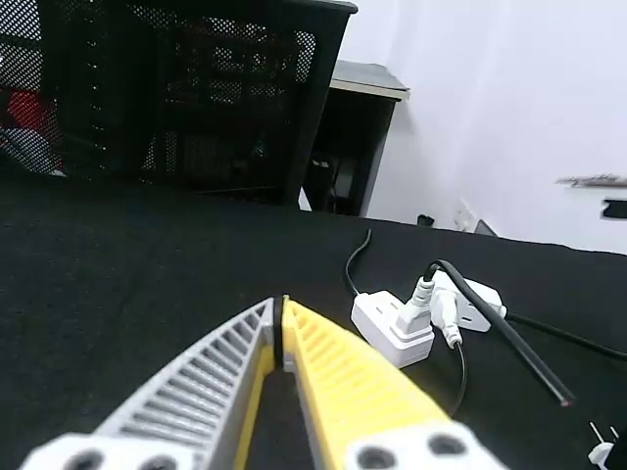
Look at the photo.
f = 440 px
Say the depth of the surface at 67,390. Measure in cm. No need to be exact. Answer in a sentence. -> The z-distance from the camera to the surface at 67,390 is 21 cm.
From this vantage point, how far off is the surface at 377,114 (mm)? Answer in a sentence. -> The surface at 377,114 lies at roughly 1944 mm from the camera.
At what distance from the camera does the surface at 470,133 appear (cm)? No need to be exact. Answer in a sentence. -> The camera is separated from the surface at 470,133 by 177 cm.
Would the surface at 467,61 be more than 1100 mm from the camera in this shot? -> Yes
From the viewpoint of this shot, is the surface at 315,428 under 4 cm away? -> No
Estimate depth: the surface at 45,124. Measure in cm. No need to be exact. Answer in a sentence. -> In this image, the depth of the surface at 45,124 is roughly 54 cm.
